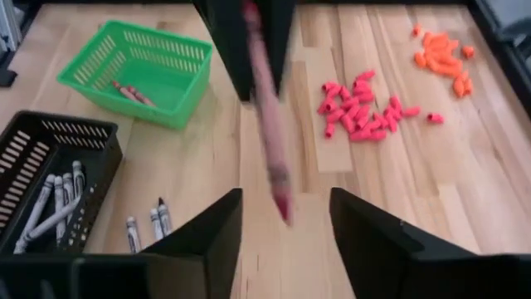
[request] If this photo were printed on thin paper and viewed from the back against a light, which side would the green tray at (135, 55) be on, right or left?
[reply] Right.
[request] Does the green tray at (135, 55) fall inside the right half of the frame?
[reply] No.
